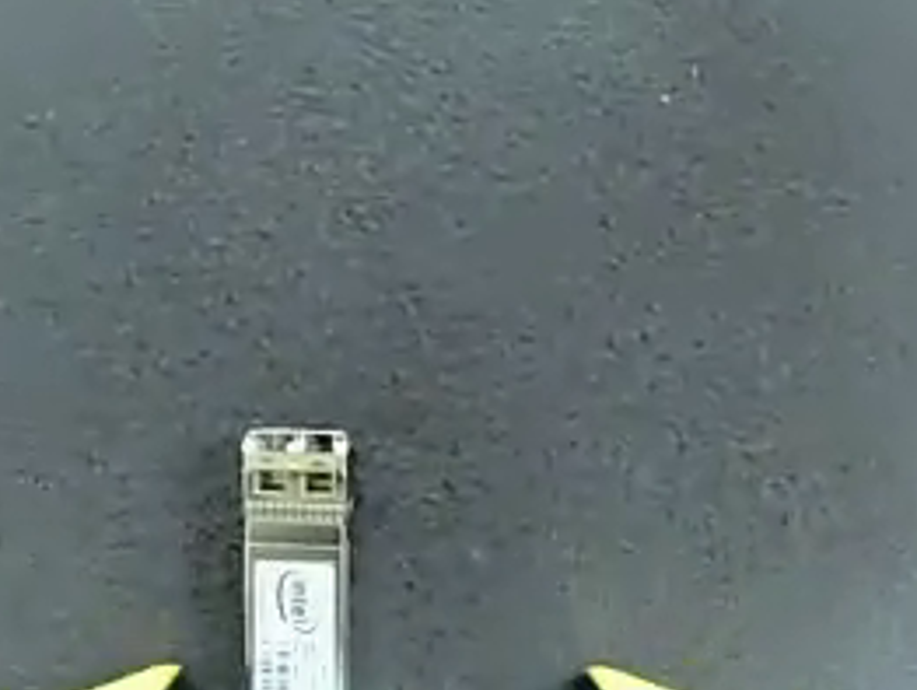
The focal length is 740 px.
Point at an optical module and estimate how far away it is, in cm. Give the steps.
Location: (295, 663)
Opposite edges: (243, 621), (348, 621)
Size in the image = 348 - 243 = 105 px
True size ≈ 1.4 cm
Distance = focal length × true size / size in the image = 740 × 1.4 / 105 = 9.9 cm
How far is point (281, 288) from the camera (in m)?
0.101
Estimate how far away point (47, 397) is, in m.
0.100
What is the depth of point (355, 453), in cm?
9.9
